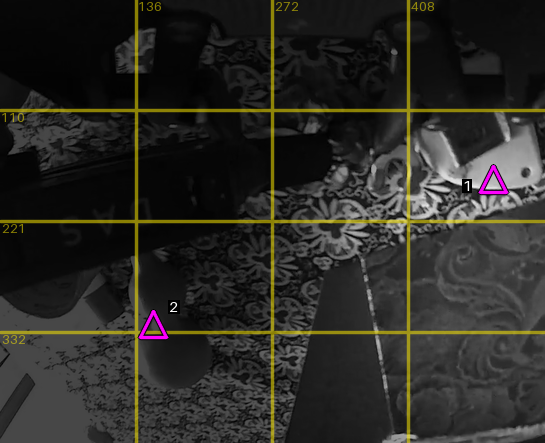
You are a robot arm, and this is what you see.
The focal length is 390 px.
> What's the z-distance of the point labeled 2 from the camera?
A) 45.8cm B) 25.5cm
B
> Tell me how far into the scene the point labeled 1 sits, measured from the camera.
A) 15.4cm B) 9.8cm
A
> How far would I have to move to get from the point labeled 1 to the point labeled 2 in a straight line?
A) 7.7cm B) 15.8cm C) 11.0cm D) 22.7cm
D
